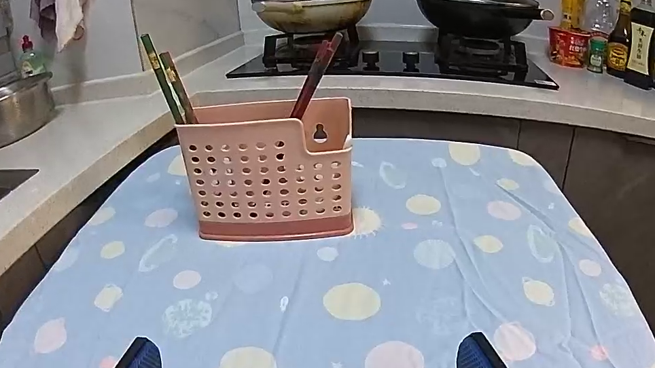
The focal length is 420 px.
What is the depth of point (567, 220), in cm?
47.6
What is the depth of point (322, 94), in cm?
79.4
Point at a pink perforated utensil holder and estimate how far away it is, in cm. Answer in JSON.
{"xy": [268, 174], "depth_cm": 44.0}
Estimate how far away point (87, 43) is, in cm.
85.2
